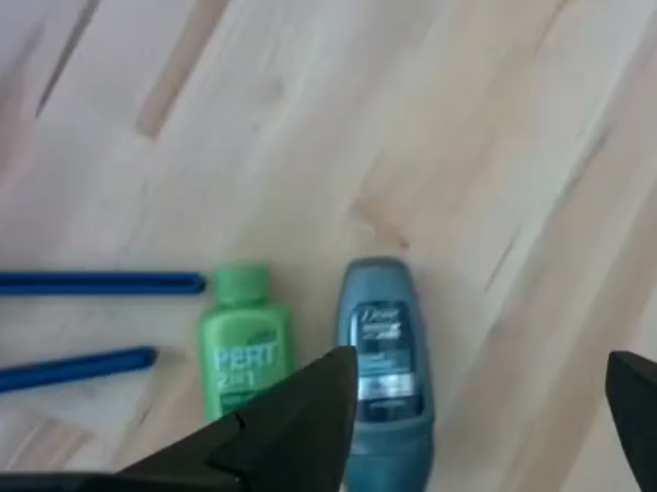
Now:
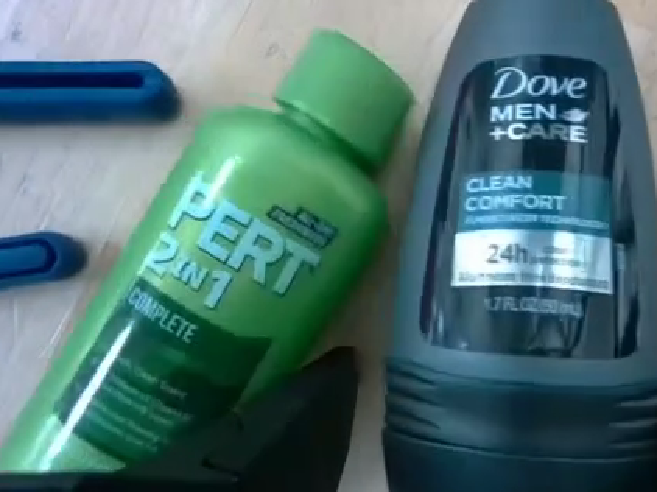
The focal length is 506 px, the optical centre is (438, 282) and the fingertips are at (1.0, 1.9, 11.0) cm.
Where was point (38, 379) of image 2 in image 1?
[132, 412]
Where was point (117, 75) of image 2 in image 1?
[182, 280]
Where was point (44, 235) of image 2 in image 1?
[142, 348]
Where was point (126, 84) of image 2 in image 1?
[186, 284]
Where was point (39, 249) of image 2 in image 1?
[141, 356]
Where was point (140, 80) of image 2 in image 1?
[193, 282]
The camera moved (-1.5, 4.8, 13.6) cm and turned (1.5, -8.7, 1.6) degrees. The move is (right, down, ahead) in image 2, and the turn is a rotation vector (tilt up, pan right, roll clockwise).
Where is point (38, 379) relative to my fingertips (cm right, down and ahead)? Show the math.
Same point in image 1: (132, 412)
Lens distortion: small
Corrected for the turn = (132, 412) rotated by (-1.5, 8.7, -1.6) degrees = (231, 423)
Parallax in x = 231 - 38 = 193 px
Pixels from centre = 231 - 438 = -207 px
Depth = (focal length * move right - pixels from centre * move ahead) / parallax = (506 * (-1.5) - (-207) * 13.6) / 193 = (-759 - (-2815.2)) / 193 = 2056.2 / 193 = 10.7 cm
Right of the camera = (x - centre x) * depth / focal length = (38 - 438) * 10.7 / 506 = -8.5 cm
Down from the camera = (y - centre y) * depth / focal length = (379 - 282) * 10.7 / 506 = 2.1 cm
From the fingertips = (right, down, depth) - fingertips = (-8.5, 2.1, 10.7) - (1.0, 1.9, 11.0) = (-9.5, 0.2, -0.3) cm
If I closed now, would that point be between the fingertips? no
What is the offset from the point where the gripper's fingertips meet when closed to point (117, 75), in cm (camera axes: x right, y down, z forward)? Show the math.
Same point in image 1: (182, 280)
Lens distortion: small
Corrected for the turn = (182, 280) rotated by (-1.5, 8.7, -1.6) degrees = (272, 299)
Parallax in y = 299 - 75 = 224 px
Pixels from centre = 299 - 282 = 17 px
Depth = (focal length * move down - pixels from centre * move ahead) / parallax = (506 * 4.8 - 17 * 13.6) / 224 = (2428.8 - 231.2) / 224 = 2197.6 / 224 = 9.8 cm
Right of the camera = (x - centre x) * depth / focal length = (117 - 438) * 9.8 / 506 = -6.2 cm
Down from the camera = (y - centre y) * depth / focal length = (75 - 282) * 9.8 / 506 = -4.0 cm
From the fingertips = (right, down, depth) - fingertips = (-6.2, -4.0, 9.8) - (1.0, 1.9, 11.0) = (-7.2, -5.9, -1.2) cm
If I closed now, would that point be between the fingertips? no
